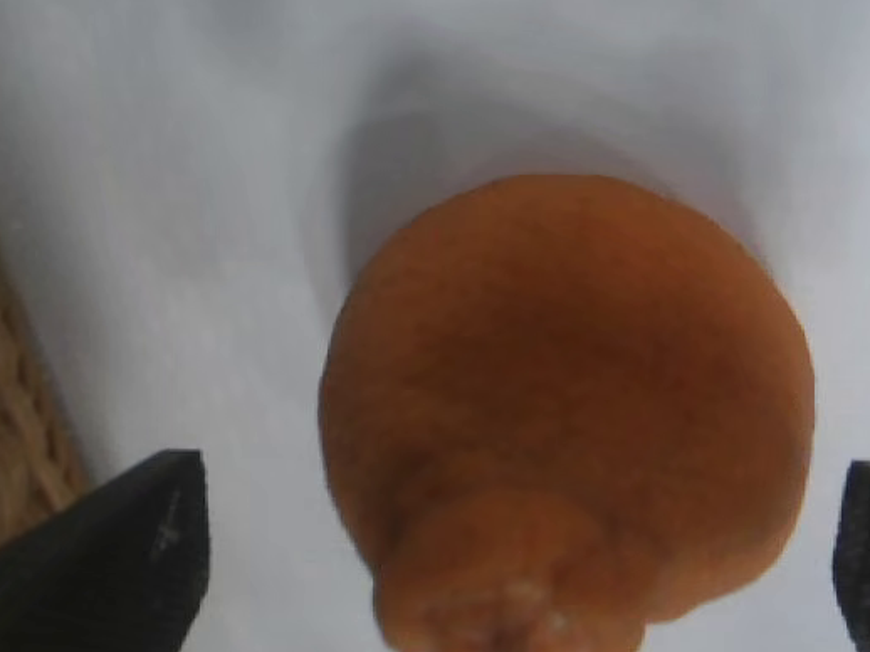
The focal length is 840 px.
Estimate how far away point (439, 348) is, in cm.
12.7
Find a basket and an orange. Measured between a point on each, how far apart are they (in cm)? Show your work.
Basket: pixel (32, 467), depth ≈ 17.7 cm
Orange: pixel (570, 377), depth ≈ 12.2 cm
Gap in the image plane ≈ 11.4 cm
Depth gap = 17.7 − 12.2 = 5.5 cm
Distance = √(gap in the image plane² + depth gap²) = √(11.4² + 5.5²) = 12.7 cm
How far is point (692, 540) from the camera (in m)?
0.12
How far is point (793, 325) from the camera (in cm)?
14.3
